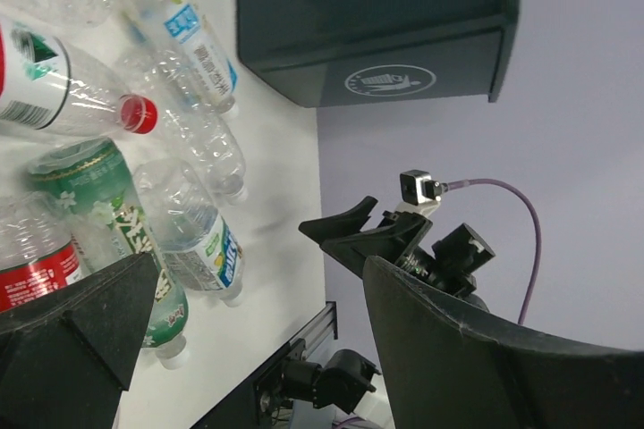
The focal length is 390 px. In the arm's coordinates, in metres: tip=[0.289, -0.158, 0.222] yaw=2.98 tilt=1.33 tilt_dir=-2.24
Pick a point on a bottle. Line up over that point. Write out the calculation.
Bottle: pixel (187, 223)
Going straight down, the gripper lands at: (14, 261)
Error right in the picture ≈ 0.160 m
Error up in the picture ≈ 0.038 m
Picture right, in the arm's axes = (cos(yaw), sin(yaw)) = (cos(2.98), sin(2.98)) = (-0.987, 0.161)
Picture up, in the arm's axes = (-sin(yaw), cos(yaw)) = (-0.161, -0.987)
Move = error right * picture right + error up * picture up = 0.160 * (-0.987, 0.161) + 0.038 * (-0.161, -0.987) = (-0.164, -0.012) m
Goal = tip + move = (0.289, -0.158) + (-0.164, -0.012) = (0.125, -0.170) m
Length of the move = sqrt((-0.164)^2 + (-0.012)^2) = 0.164 m
Lined up before the move (within 0.02 m)? 0.164 >= 0.02, so no
